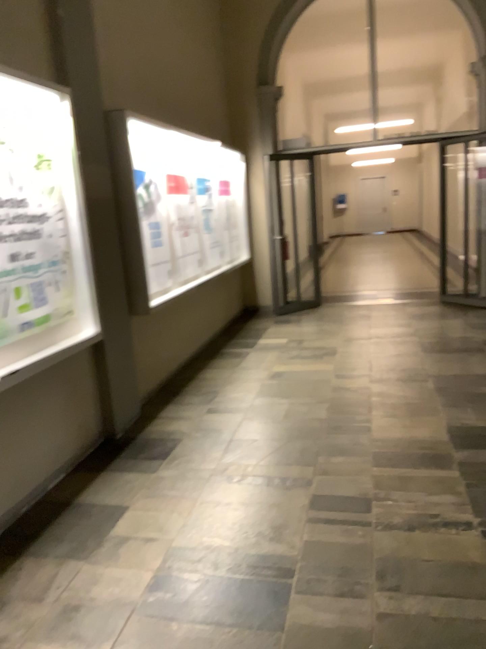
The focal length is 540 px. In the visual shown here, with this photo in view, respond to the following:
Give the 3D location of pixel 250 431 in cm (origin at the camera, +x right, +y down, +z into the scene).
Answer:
(6, 77, 369)

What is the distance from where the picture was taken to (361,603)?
6.63 feet

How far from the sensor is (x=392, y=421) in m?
3.66

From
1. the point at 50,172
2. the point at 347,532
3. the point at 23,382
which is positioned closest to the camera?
the point at 347,532

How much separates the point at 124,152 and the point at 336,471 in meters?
2.65

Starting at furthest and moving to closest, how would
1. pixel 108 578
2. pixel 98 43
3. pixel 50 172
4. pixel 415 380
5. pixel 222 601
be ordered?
pixel 415 380 → pixel 98 43 → pixel 50 172 → pixel 108 578 → pixel 222 601

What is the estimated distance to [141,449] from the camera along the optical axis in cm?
355

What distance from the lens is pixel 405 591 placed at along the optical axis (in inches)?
81.5

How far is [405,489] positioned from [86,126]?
111 inches

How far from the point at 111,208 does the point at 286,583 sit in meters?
2.77

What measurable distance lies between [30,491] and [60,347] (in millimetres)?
779

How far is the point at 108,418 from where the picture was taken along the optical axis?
3.71 metres

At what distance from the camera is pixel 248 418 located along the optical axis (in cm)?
393

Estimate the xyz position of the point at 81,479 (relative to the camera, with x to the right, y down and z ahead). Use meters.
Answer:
(-0.94, 0.95, 3.18)

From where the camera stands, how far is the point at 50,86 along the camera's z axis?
3045 mm

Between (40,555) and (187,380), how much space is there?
8.45 ft

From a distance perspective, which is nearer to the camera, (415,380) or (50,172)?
(50,172)

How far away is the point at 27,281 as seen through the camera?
2855 millimetres

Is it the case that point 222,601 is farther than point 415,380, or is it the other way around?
point 415,380

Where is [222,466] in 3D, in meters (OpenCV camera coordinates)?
(-0.11, 0.88, 3.20)

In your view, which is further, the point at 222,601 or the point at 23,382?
the point at 23,382

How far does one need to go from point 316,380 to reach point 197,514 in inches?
85.6

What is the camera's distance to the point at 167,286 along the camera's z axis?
195 inches
